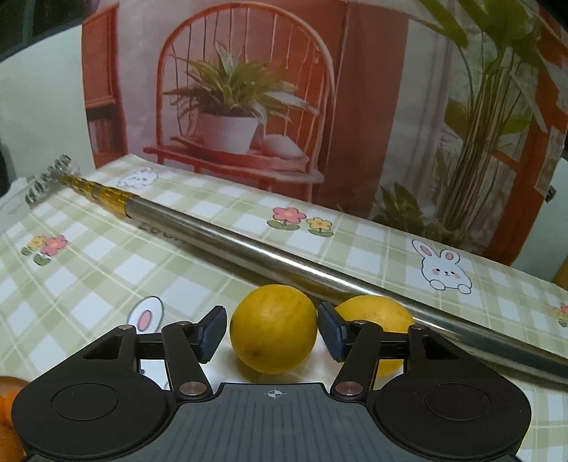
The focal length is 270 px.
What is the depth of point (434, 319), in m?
0.18
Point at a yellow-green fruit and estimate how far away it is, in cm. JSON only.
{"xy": [273, 328], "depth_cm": 14.4}
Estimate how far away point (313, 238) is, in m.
0.30
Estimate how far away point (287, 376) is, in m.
0.17
